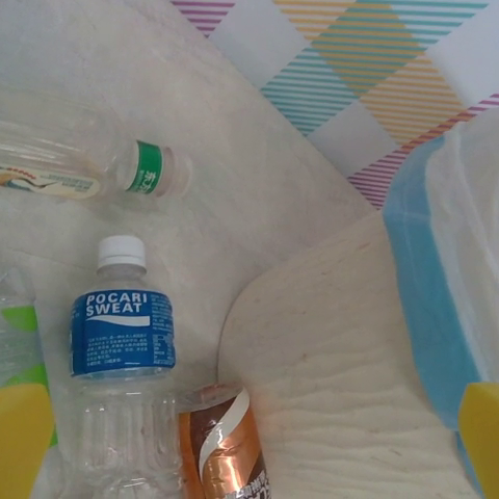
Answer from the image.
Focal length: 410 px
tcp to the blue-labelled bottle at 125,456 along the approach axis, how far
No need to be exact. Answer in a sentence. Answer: Moving straight along its axis, the tool tip reaches the level of the blue-labelled bottle at 125,456 after 3 in.
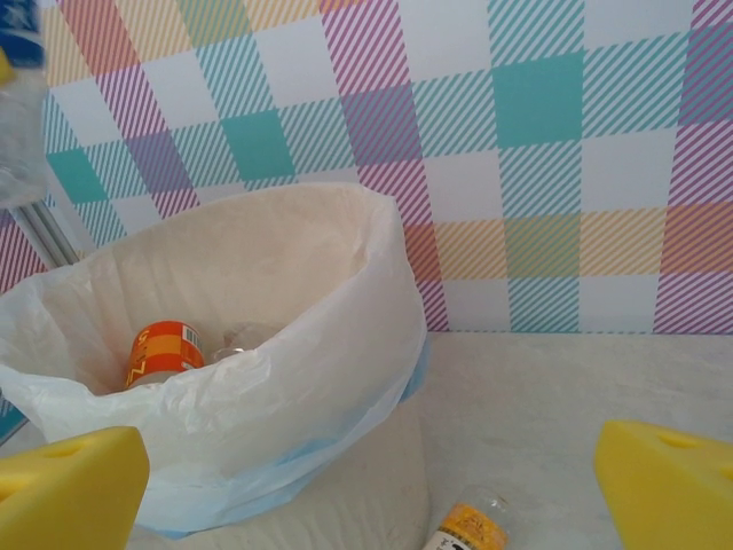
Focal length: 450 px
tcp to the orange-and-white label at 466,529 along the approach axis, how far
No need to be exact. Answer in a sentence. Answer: Moving straight along its axis, the tool tip reaches the level of the orange-and-white label at 466,529 after 6 in.
